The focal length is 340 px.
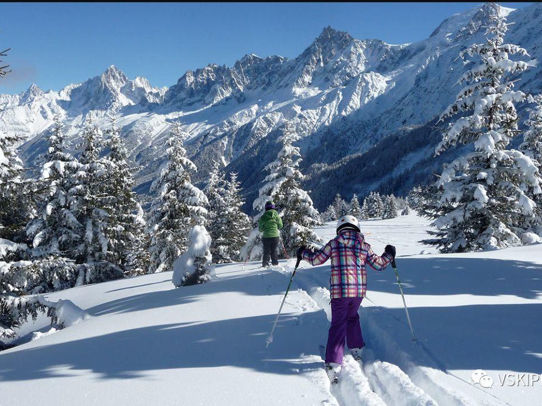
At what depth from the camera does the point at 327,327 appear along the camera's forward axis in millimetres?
6038

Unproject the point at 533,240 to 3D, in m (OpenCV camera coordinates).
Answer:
(12.30, 1.74, 15.90)

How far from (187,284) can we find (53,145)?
1309cm

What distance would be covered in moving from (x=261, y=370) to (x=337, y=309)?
1345 millimetres

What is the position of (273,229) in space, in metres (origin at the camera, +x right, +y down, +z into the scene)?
(0.10, 0.94, 12.06)

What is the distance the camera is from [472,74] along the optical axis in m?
15.3

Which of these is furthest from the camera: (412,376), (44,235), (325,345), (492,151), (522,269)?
(44,235)

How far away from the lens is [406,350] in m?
4.87

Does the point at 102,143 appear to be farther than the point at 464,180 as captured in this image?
Yes

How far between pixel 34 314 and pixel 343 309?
8.40 meters

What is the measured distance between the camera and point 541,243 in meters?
13.3

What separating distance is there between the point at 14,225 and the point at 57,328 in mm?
3459

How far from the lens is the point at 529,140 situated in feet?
78.6

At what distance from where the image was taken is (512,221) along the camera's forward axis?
53.0 ft

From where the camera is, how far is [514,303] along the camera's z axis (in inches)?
272

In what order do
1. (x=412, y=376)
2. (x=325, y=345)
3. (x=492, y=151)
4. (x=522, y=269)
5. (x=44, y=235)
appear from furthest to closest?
(x=44, y=235)
(x=492, y=151)
(x=522, y=269)
(x=325, y=345)
(x=412, y=376)

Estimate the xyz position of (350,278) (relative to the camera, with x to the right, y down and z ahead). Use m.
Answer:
(1.14, 1.10, 4.91)

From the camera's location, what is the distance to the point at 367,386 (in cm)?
420

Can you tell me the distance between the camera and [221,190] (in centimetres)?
3330

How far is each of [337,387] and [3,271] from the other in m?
8.71

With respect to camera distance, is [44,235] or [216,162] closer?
[44,235]

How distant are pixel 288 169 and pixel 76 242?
13025 millimetres

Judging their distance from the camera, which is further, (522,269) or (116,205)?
(116,205)
